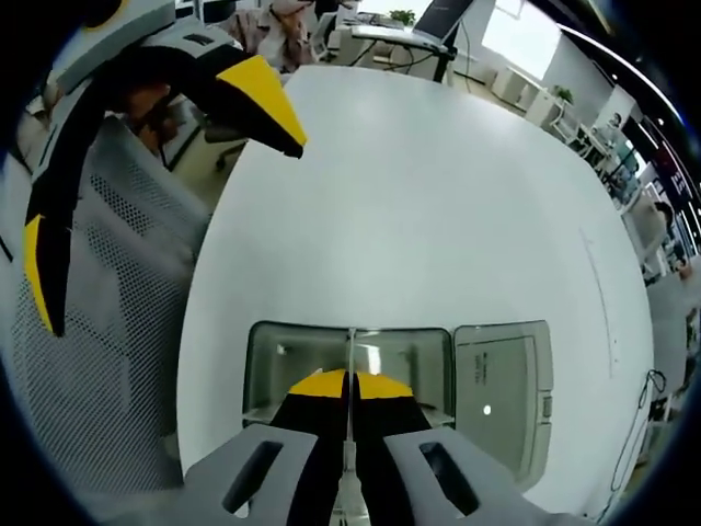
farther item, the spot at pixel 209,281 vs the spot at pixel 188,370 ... the spot at pixel 209,281
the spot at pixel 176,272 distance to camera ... 17.2 cm
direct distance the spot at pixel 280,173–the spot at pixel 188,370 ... 21.1 cm
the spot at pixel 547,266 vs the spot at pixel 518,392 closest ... the spot at pixel 518,392
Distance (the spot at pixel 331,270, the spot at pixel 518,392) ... 18.5 cm
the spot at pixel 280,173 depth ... 22.7 cm
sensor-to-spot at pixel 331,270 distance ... 18.4 cm
